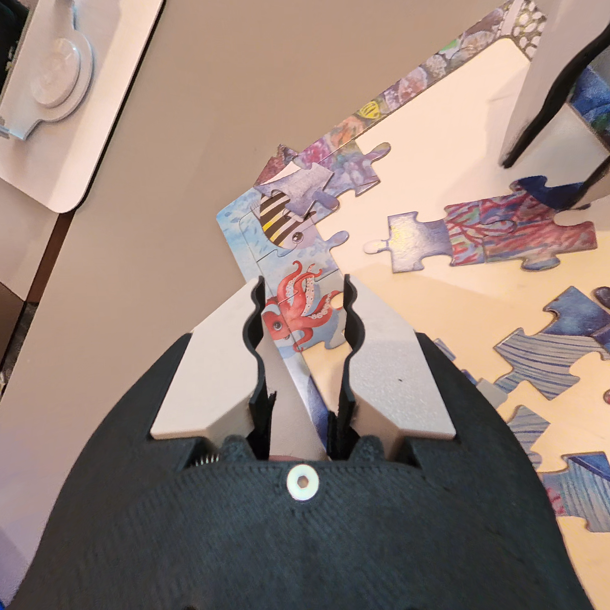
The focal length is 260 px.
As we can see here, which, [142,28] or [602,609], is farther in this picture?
[142,28]

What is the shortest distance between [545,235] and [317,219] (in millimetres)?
122

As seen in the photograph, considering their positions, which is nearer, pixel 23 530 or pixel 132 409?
pixel 132 409

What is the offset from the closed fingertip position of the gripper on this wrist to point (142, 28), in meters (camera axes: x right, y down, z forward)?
(-0.138, -0.218, 0.064)

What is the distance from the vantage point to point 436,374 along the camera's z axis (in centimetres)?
7.6

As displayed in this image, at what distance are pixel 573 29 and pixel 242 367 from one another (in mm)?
157

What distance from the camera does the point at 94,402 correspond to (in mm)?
215

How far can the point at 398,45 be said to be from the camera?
6.19 inches

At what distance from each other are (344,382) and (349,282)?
60mm

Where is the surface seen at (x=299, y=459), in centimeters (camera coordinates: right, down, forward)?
(-0.4, 9.8, 16.2)

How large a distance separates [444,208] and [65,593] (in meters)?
0.185

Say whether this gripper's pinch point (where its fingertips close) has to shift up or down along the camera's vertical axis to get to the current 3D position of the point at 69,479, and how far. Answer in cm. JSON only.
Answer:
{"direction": "down", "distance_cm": 5.2}

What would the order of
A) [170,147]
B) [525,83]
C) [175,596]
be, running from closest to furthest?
[175,596] < [525,83] < [170,147]

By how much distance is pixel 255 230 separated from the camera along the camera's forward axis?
18.0 centimetres

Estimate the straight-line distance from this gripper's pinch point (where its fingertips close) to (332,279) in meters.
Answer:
0.020

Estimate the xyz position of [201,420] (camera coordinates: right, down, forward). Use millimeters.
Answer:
(-26, 29, 64)

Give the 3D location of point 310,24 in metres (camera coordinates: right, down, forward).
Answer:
(0.004, -0.192, 0.175)

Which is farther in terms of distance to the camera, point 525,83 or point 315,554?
point 525,83

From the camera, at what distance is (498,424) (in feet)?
0.208

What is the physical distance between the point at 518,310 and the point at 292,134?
0.174 m

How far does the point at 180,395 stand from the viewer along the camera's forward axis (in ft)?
0.231

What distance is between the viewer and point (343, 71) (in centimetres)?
16.7

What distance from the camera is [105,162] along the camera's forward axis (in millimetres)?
226

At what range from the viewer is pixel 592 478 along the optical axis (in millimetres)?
120

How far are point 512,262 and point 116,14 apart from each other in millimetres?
373

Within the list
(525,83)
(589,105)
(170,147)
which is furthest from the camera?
(170,147)

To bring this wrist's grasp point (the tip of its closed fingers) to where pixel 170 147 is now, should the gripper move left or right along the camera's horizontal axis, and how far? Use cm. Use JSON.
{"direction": "left", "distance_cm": 10.8}
